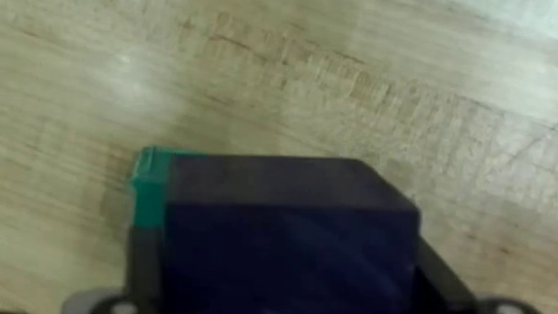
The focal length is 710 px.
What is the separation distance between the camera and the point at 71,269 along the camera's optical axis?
0.242 m

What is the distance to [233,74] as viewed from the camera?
238mm

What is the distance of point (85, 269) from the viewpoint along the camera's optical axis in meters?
0.242

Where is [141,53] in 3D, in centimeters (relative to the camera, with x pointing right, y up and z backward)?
(-4.5, 3.4, -23.2)

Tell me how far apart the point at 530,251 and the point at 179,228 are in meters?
0.161

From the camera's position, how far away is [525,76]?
0.831ft

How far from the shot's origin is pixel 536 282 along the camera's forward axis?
26.8 centimetres

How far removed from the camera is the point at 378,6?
24.2cm

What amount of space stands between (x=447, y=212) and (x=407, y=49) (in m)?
0.058

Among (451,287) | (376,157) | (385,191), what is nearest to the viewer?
(451,287)

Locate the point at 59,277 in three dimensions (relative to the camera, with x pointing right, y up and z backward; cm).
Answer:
(-7.7, -4.3, -24.2)

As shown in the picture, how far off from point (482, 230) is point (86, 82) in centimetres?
14.5

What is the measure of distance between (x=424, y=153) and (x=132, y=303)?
0.505ft

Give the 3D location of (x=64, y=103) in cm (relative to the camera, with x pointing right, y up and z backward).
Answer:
(-7.1, 1.8, -23.1)

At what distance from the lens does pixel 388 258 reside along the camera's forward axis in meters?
0.151

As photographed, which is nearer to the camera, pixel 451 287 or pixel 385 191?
pixel 451 287

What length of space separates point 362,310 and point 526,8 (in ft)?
0.458

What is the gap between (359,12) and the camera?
9.49 inches

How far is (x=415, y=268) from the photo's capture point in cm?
15.2

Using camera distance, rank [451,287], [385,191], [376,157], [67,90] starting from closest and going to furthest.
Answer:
[451,287]
[385,191]
[67,90]
[376,157]

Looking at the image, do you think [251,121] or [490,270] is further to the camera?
[490,270]

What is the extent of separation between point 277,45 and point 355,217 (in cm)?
10.3
